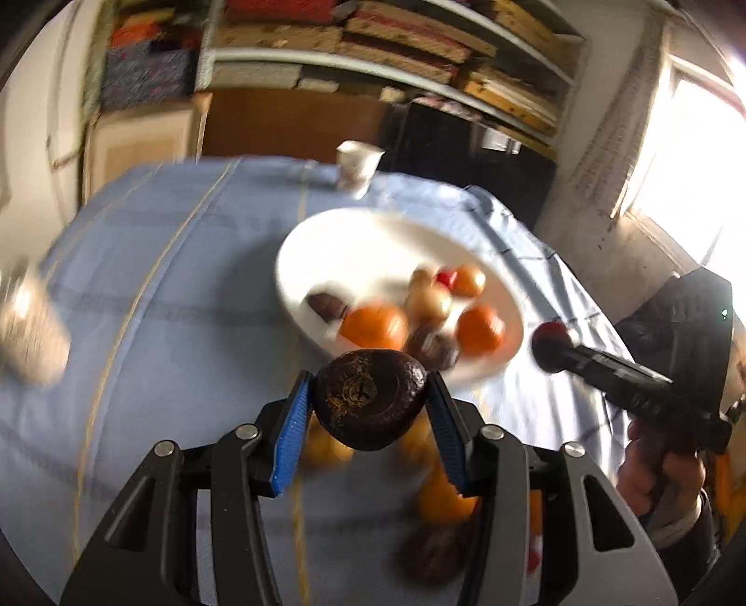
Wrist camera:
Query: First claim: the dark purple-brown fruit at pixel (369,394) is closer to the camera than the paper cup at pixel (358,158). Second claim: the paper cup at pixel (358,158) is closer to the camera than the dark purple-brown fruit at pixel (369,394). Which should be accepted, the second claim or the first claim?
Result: the first claim
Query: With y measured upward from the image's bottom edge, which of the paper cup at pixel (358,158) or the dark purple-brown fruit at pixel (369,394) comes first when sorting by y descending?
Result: the paper cup
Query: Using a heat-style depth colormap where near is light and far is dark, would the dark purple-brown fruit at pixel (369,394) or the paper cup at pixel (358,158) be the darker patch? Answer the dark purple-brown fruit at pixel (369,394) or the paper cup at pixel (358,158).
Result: the paper cup
